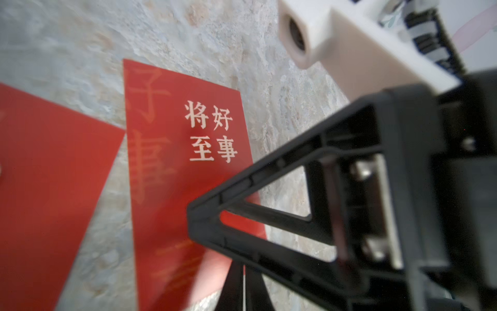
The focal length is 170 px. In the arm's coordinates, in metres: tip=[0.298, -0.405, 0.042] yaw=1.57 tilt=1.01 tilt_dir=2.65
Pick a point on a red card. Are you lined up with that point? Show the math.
Red card: pixel (59, 148)
Going straight down, the gripper lands at: (245, 256)
Gap right in the image ≈ -0.089 m
Gap up in the image ≈ 0.046 m
Image right, in the arm's axes = (cos(yaw), sin(yaw)) = (cos(1.57), sin(1.57)) = (0.001, 1.000)
Image up, in the arm's axes = (-sin(yaw), cos(yaw)) = (-1.000, 0.001)
Move = gap right × image right + gap up × image up = -0.089 × (0.001, 1.000) + 0.046 × (-1.000, 0.001) = (-0.046, -0.089) m
Goal = tip + move = (0.298, -0.405) + (-0.046, -0.089) = (0.252, -0.494) m
Distance to move = √((-0.046)² + (-0.089)²) = 0.100 m
Lined up (within 0.02 m)? 0.100 ≥ 0.02, so no
